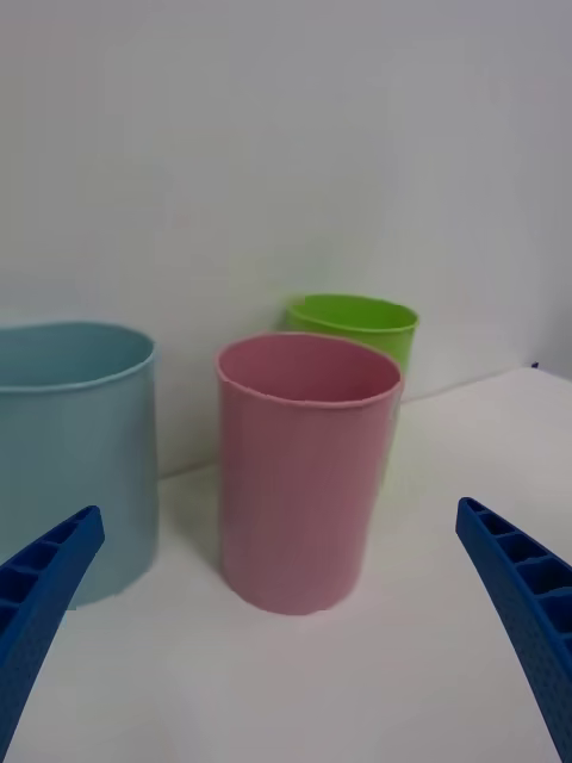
(1) Does the pink bin at (x=308, y=471) surpass 0.06 meters in width?
Solution: yes
(2) how long the pink bin at (x=308, y=471) is? Reply in plain English.
Solution: The physical length of the pink bin at (x=308, y=471) comes to roughly 0.270 meters.
(3) Looking at this photo, what's the depth of the light blue bin at (x=75, y=458)? Reply in plain English.
Solution: As far as I can tell, the light blue bin at (x=75, y=458) is 0.368 meters from the camera.
(4) Depth of the pink bin at (x=308, y=471) from the viewer? Reply in plain English.
Solution: In this image, the depth of the pink bin at (x=308, y=471) is roughly 0.366 meters.
